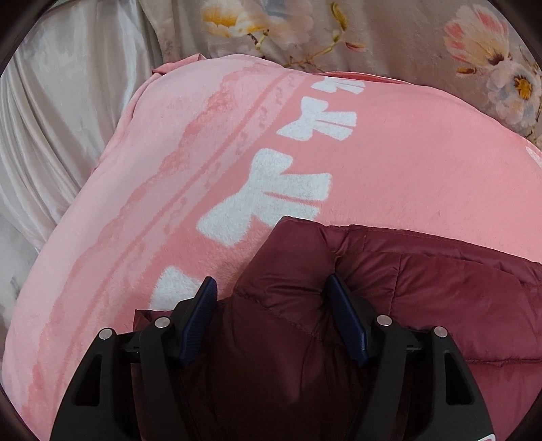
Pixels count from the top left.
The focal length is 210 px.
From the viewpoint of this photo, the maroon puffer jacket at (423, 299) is 8.5 centimetres away.
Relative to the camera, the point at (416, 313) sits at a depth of 8.1 centimetres.
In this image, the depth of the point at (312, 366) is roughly 8.1 centimetres.
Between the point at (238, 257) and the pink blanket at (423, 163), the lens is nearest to the point at (238, 257).
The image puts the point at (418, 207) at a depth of 15.6 centimetres.
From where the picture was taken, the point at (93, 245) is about 17.7 centimetres away.
